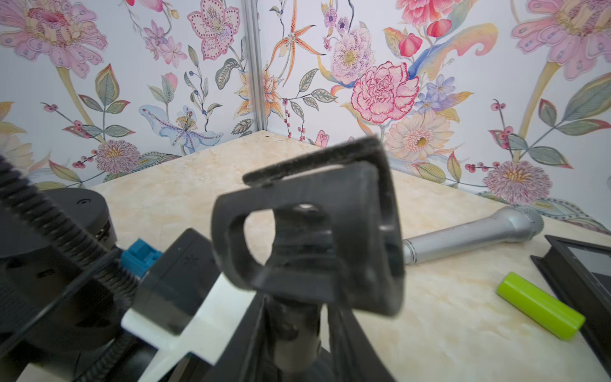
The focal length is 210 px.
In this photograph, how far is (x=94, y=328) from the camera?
4.60 inches

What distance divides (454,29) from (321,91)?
1.047ft

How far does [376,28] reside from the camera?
0.48 m

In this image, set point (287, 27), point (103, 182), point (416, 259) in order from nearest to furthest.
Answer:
1. point (416, 259)
2. point (103, 182)
3. point (287, 27)

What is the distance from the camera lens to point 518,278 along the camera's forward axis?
246mm

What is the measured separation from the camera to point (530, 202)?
0.42m

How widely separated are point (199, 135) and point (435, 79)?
0.63 m

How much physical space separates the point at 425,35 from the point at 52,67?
741 millimetres

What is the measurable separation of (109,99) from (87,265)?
1.862 ft

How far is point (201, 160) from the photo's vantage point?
58.2 centimetres

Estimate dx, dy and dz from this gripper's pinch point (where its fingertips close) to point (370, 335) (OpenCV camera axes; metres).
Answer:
(0.075, 0.100, 0.131)

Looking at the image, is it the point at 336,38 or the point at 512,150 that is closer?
the point at 512,150

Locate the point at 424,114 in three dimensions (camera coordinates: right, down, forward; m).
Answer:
(0.280, -0.144, 0.476)

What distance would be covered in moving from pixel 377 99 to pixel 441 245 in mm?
362

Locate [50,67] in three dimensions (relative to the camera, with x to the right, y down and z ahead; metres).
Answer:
(-0.486, -0.211, 0.417)

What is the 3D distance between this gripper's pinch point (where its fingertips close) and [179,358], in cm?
6.2

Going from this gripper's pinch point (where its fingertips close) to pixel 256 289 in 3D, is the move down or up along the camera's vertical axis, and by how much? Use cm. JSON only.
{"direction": "up", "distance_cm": 2.2}

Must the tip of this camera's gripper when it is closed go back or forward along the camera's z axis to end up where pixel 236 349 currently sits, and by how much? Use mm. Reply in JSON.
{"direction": "back", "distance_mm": 32}

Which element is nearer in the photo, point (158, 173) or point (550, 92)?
point (550, 92)

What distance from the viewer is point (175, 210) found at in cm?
40.1

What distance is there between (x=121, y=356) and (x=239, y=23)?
774mm

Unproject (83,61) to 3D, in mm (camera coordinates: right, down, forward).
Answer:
(-451, -237, 446)

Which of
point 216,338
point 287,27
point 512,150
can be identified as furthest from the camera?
point 287,27

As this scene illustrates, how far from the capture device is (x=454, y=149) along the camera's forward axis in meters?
0.46

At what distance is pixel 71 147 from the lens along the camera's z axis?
46.9cm

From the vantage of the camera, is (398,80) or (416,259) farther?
(398,80)

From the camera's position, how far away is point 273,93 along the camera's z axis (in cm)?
74.3
